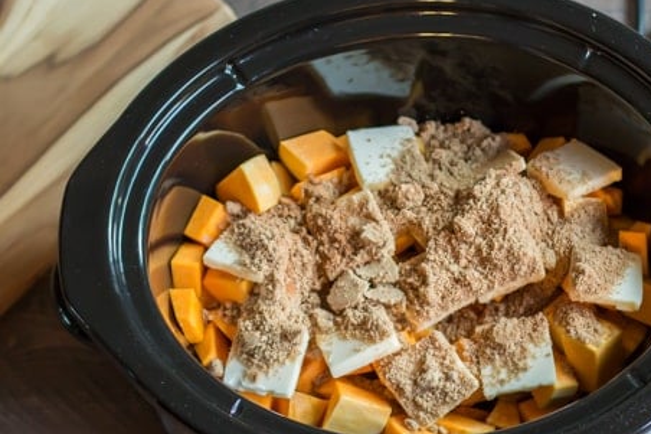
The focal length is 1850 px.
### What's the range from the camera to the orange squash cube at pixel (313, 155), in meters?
0.954 meters

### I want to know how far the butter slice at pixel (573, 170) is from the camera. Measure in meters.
0.937 meters

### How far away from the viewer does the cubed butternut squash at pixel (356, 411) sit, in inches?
34.6 inches

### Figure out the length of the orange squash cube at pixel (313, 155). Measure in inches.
1.3 inches

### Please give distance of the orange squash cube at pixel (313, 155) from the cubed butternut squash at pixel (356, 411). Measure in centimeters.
14.8 centimeters

